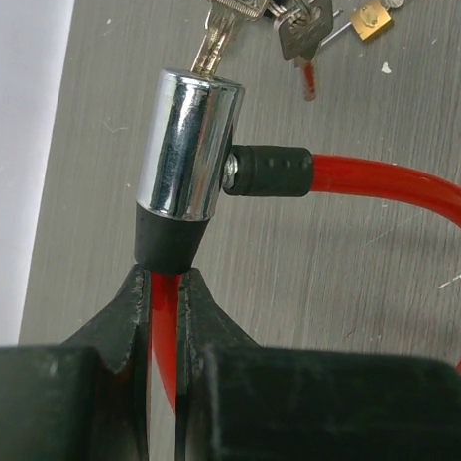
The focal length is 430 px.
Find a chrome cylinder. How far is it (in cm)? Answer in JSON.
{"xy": [197, 101], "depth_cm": 11.7}
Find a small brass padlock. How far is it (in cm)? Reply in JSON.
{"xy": [370, 17], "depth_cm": 36.0}
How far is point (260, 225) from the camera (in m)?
0.422
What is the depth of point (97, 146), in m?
0.619
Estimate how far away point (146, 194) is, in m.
0.128
